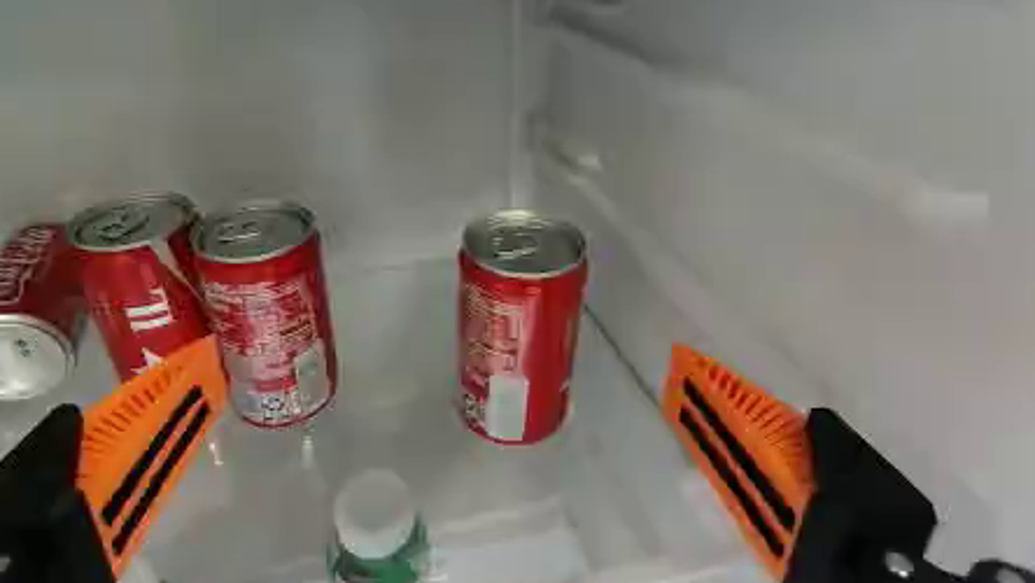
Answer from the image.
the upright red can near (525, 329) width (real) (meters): 0.054
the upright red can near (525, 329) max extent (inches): 4.4
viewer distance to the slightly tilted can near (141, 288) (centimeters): 25.1
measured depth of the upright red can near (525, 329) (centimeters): 24.0
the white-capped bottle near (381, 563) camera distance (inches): 10.8
